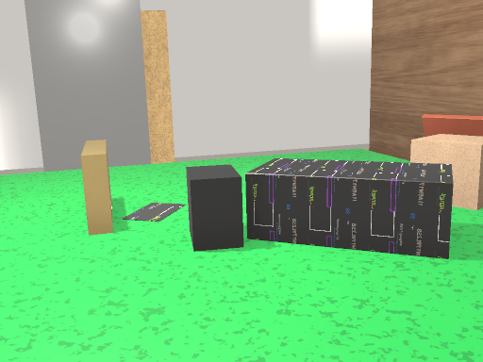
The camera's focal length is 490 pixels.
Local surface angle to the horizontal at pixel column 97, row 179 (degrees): 90°
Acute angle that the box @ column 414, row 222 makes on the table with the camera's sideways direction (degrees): 22°
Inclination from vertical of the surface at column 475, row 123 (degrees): 20°
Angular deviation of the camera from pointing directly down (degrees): 78°
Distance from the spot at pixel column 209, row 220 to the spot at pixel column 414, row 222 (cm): 20.0 centimeters
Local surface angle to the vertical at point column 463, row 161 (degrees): 0°
